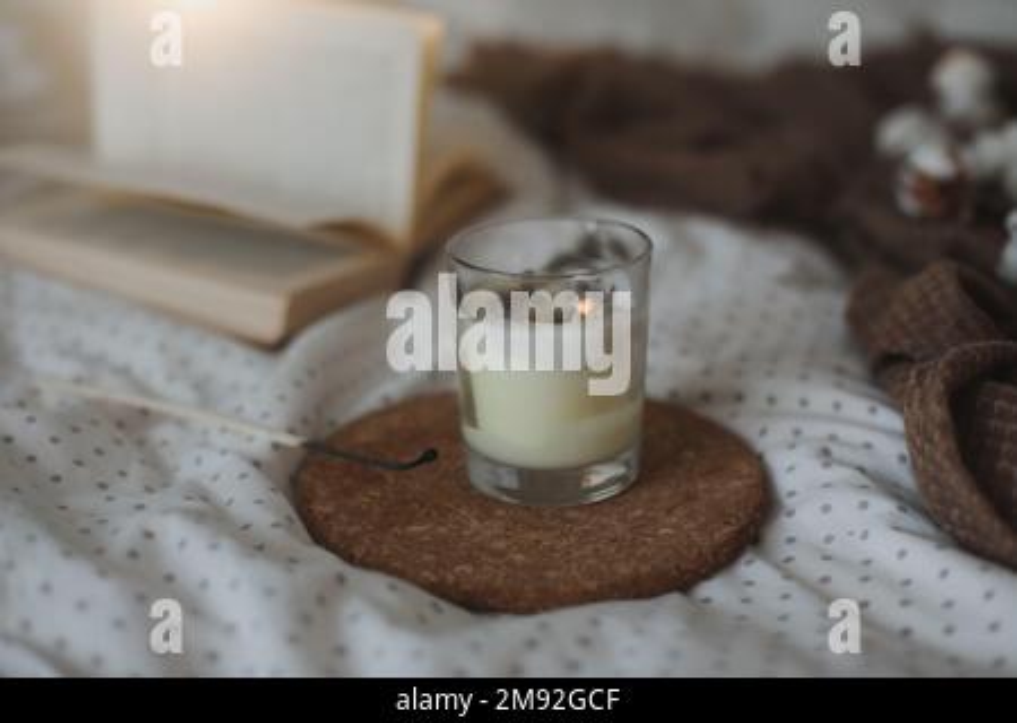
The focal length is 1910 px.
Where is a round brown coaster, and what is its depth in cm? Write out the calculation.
Position in the image: (534, 541)
Opposite edges: (299, 509), (760, 518)
Size in the image = √((760 − 299)² + (518 − 509)²) = 461 px
Physical size ≈ 16.5 cm
Distance = focal length × physical size / size in the image = 1910 × 16.5 / 461 = 68.4 cm
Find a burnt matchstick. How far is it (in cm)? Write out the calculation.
Position in the image: (227, 423)
Opposite edges: (37, 382), (435, 459)
Size in the image = √((435 − 37)² + (459 − 382)²) = 405 px
Physical size ≈ 16.0 cm
Distance = focal length × physical size / size in the image = 1910 × 16.0 / 405 = 75.5 cm
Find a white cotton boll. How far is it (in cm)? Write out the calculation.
Position in the image: (966, 86)
Opposite edges: (950, 50), (979, 125)
Size in the image = √((979 − 950)² + (125 − 50)²) = 80 px
Physical size ≈ 4.1 cm
Distance = focal length × physical size / size in the image = 1910 × 4.1 / 80 = 97.9 cm
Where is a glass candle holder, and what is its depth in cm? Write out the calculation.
Position in the image: (552, 358)
Opposite edges: (550, 220), (552, 504)
Size in the image = √((552 − 550)² + (504 − 220)²) = 284 px
Physical size ≈ 10.3 cm
Distance = focal length × physical size / size in the image = 1910 × 10.3 / 284 = 69.3 cm
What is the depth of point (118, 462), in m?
0.72
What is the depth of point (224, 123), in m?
0.92
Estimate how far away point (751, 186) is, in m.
0.96
